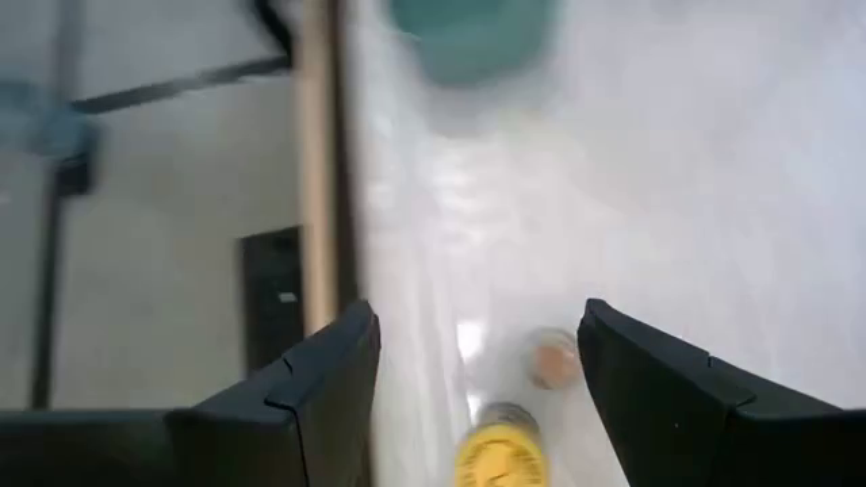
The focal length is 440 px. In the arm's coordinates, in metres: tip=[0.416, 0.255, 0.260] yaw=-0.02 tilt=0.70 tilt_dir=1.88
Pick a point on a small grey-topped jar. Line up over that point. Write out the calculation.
Small grey-topped jar: at (554, 359)
Going straight down, the gripper lands at: (530, 362)
Offset right in the image ≈ 0.014 m
Offset up in the image ≈ 0.001 m
Image right, in the arm's axes = (cos(yaw), sin(yaw)) = (cos(-0.02), sin(-0.02)) = (1.000, -0.020)
Image up, in the arm's axes = (-sin(yaw), cos(yaw)) = (0.020, 1.000)
Move = offset right × image right + offset up × image up = 0.014 × (1.000, -0.020) + 0.001 × (0.020, 1.000) = (0.014, 0.001) m
Goal = tip + move = (0.416, 0.255) + (0.014, 0.001) = (0.430, 0.256) m
Length of the move = √(0.014² + 0.001²) = 0.014 m
Lined up to begin with (within 0.02 m)? 0.014 < 0.02, so yes
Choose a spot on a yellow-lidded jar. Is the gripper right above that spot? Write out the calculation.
Yellow-lidded jar: at (498, 452)
Going straight down, the gripper lands at: (530, 362)
Offset right in the image ≈ -0.016 m
Offset up in the image ≈ -0.047 m
Image right, in the arm's axes = (cos(yaw), sin(yaw)) = (cos(-0.02), sin(-0.02)) = (1.000, -0.020)
Image up, in the arm's axes = (-sin(yaw), cos(yaw)) = (0.020, 1.000)
Move = offset right × image right + offset up × image up = -0.016 × (1.000, -0.020) + (-0.047) × (0.020, 1.000) = (-0.017, -0.047) m
Goal = tip + move = (0.416, 0.255) + (-0.017, -0.047) = (0.399, 0.208) m
Length of the move = √((-0.017)² + (-0.047)²) = 0.050 m
Lined up (within 0.02 m)? 0.050 ≥ 0.02, so no
